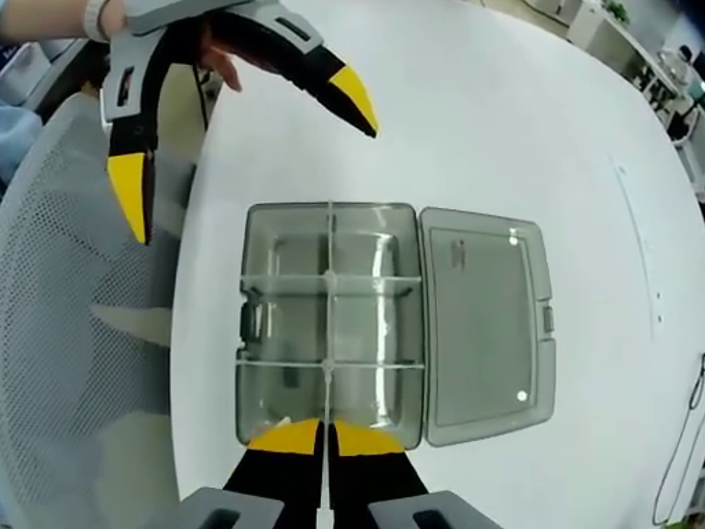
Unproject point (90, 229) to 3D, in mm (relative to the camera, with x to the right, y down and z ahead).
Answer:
(-225, -38, 176)

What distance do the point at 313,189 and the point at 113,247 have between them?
195 millimetres

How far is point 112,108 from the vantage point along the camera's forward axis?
0.095m

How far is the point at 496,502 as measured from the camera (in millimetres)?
171

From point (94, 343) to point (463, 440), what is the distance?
12.39 inches

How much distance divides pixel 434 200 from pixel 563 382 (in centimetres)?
21.2

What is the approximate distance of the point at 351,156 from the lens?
0.260m

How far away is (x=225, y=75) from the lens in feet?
0.572

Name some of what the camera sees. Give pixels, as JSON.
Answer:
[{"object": "mesh chair", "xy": [64, 312]}]

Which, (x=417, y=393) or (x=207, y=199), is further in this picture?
(x=207, y=199)

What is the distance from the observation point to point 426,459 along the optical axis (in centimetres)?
18.6

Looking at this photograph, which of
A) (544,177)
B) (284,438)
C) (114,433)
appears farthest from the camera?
(544,177)

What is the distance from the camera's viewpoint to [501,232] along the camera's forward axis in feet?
0.706

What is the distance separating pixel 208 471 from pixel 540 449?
296 mm

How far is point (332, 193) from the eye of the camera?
0.247 metres

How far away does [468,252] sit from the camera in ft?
0.682

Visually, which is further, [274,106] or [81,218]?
[274,106]

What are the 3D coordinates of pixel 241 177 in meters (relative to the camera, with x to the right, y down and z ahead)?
(-0.102, -0.084, 0.251)
